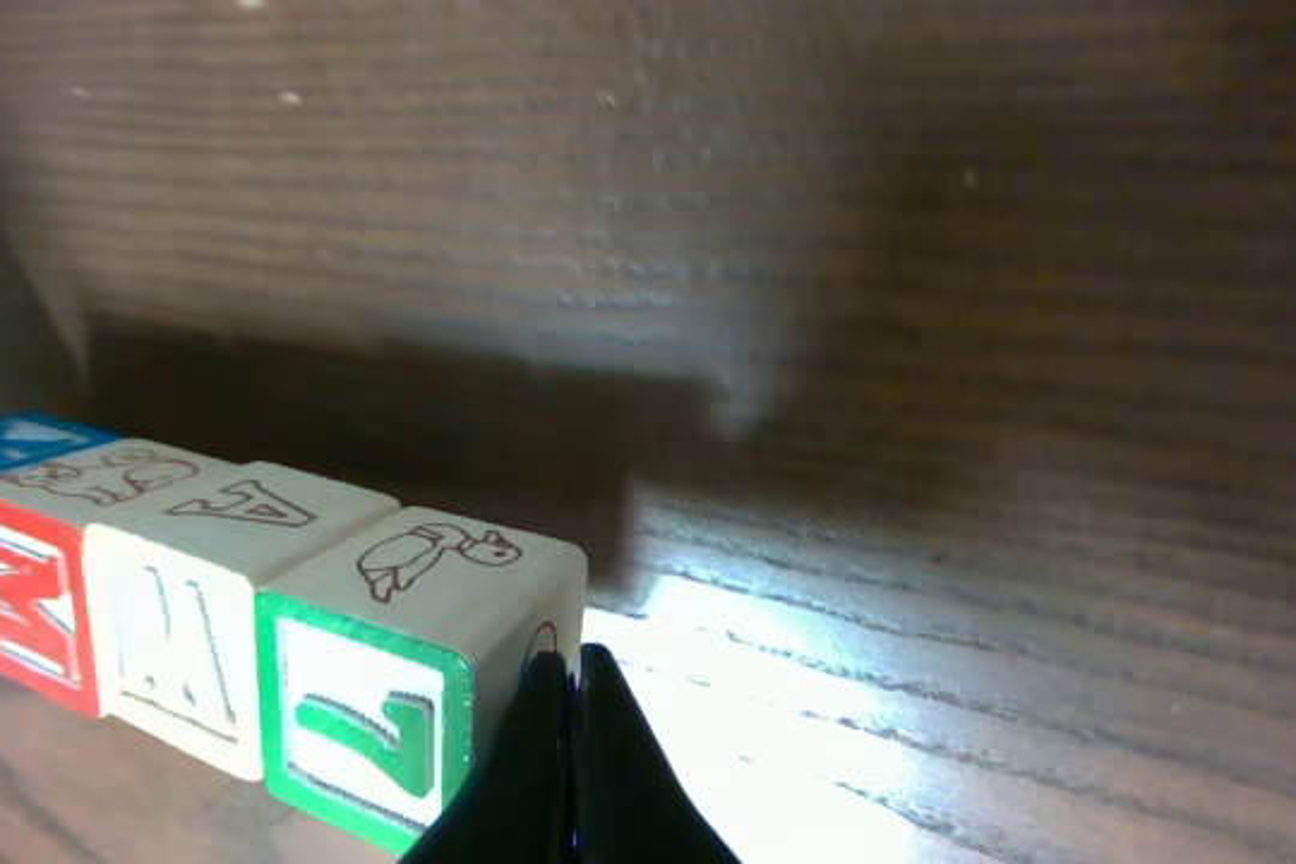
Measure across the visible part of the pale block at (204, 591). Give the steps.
True size ≈ 4.0 cm
Endpoints: (136, 726), (270, 463)
Size in pixels = √((270 - 136)² + (726 - 463)²) = 295 px
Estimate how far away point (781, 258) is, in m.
0.109
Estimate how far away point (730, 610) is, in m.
0.121
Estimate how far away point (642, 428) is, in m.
0.121
